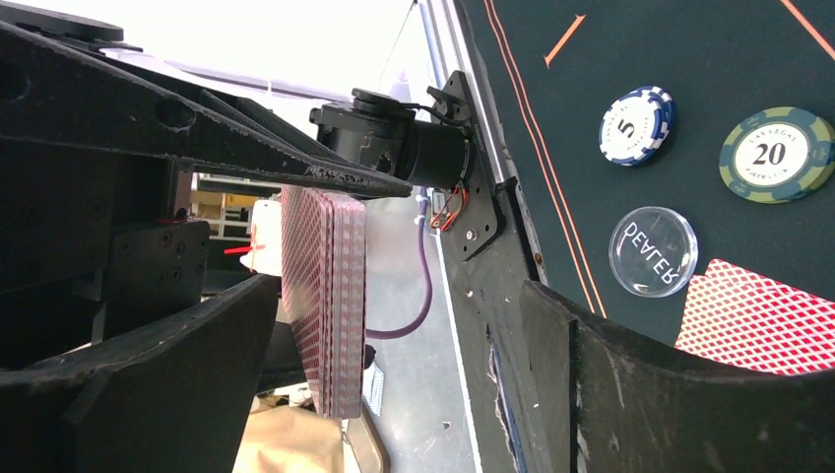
**Question:** Could you tell me how far to the left or right the blue-white chip at pixel (637, 125) is from the fingers in centimeters?
**Answer:** 13.0 right

**Question:** Checking alignment with the deck: does the arm go left or right?
**Answer:** left

**Question:** Along the approach direction, how far is the green chip at pixel (776, 154) past the fingertips in centimeters? Digits only.
**Answer:** 5.8

**Question:** if the hand moves 4.8 centimetres straight ahead, does it still fall short of the blue-white chip at pixel (637, 125)
Reply YES or NO.
**Answer:** YES.

**Question:** Estimate the distance from the camera to the deck. Use centimeters. Digits only.
**Answer:** 10.9

**Question:** How far left/right must the TCP travel to sit in line with the green chip at pixel (776, 154) in centimeters?
**Answer:** 15.9 right

